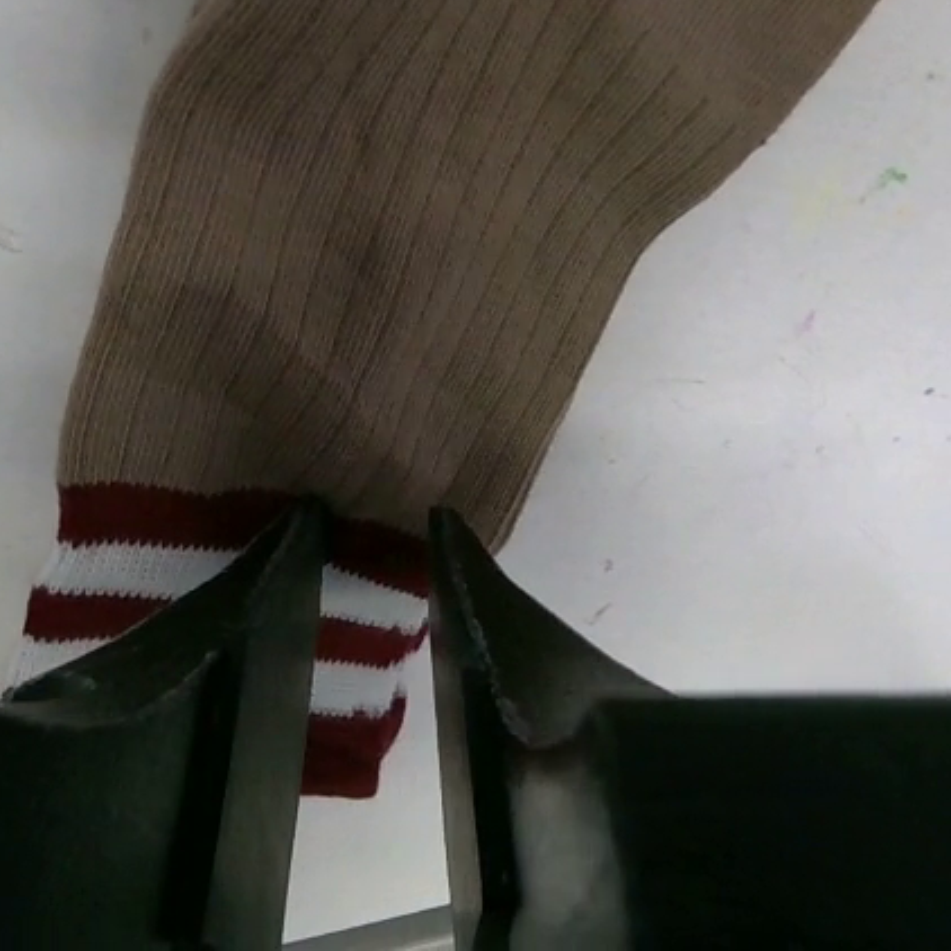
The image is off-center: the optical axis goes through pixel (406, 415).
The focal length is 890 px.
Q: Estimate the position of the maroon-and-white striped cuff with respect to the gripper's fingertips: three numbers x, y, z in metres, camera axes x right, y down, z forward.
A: -0.035, 0.002, -0.017
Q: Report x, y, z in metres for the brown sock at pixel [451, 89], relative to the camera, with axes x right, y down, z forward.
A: 0.006, -0.046, 0.124
